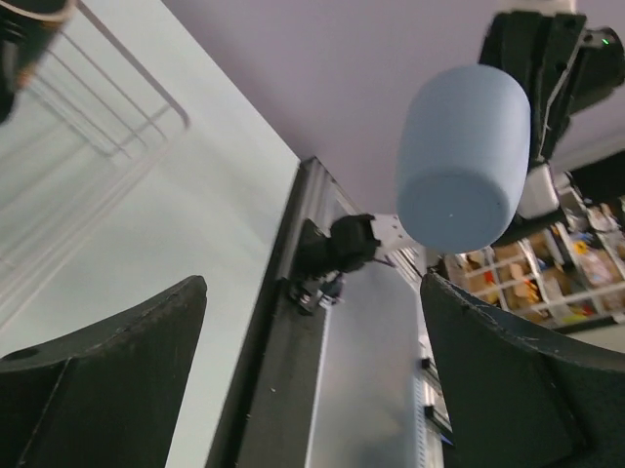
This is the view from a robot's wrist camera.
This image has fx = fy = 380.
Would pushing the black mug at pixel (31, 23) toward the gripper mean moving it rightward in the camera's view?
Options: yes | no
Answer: yes
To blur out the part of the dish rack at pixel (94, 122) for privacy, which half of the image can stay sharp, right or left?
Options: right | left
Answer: right
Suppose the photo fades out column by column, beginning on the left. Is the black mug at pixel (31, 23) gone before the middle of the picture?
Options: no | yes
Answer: yes
